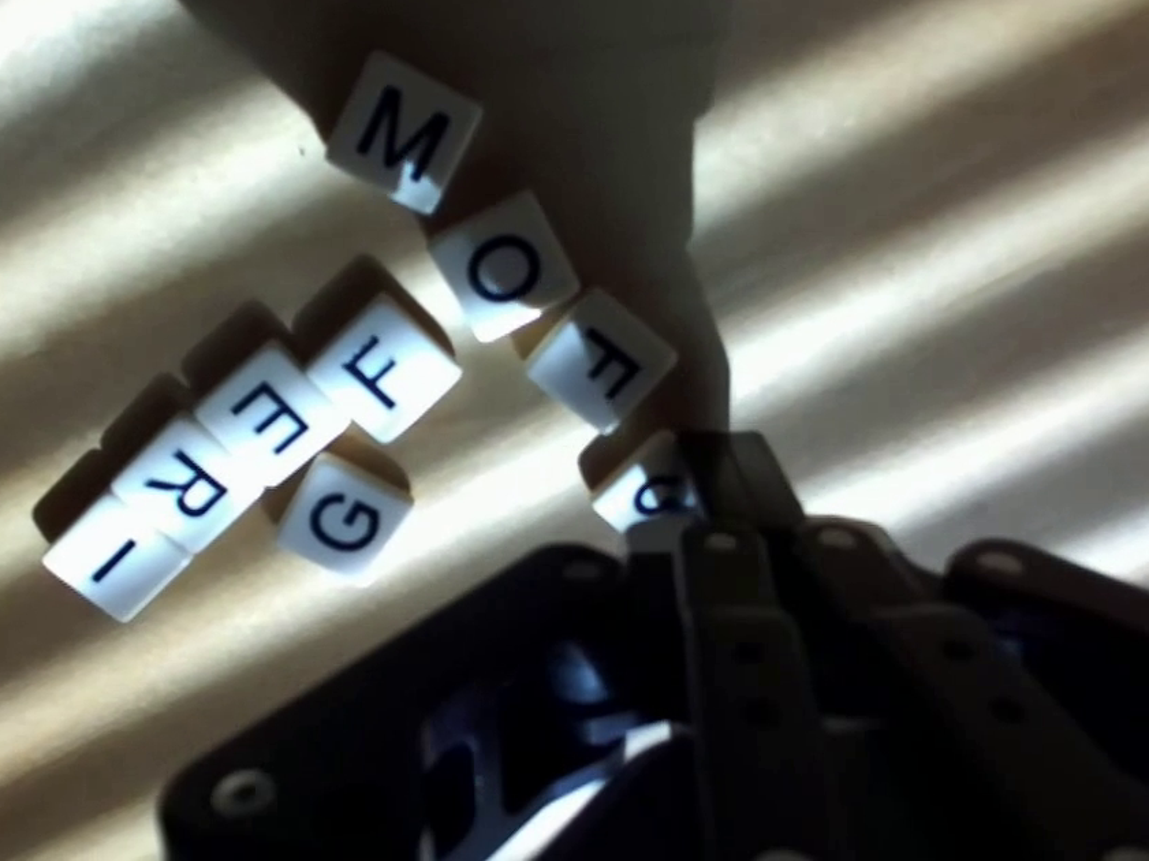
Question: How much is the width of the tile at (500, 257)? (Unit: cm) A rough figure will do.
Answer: The tile at (500, 257): about 2 cm.

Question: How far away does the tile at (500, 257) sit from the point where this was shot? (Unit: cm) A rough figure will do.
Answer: Somewhere near 16 cm.

